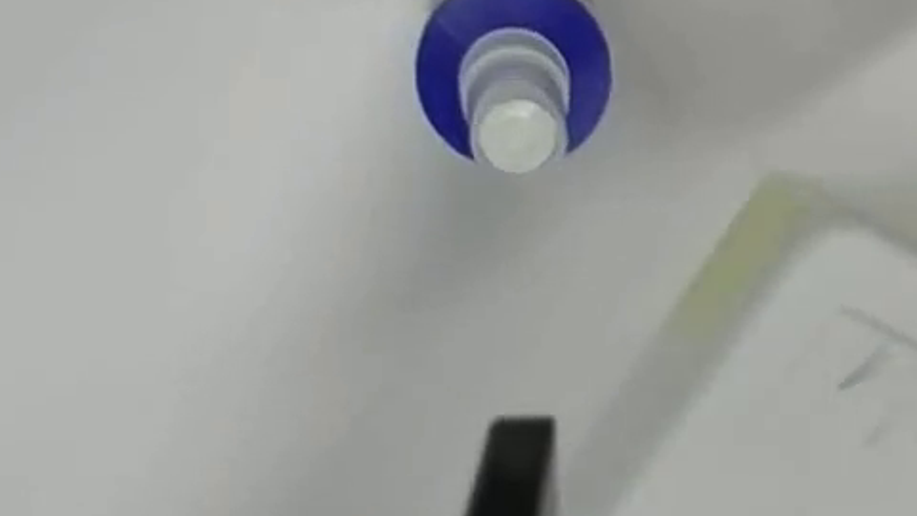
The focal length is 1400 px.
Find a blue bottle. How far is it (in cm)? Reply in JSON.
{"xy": [516, 65], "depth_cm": 33.6}
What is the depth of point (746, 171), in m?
0.531
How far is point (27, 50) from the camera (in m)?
0.480
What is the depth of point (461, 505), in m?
0.575
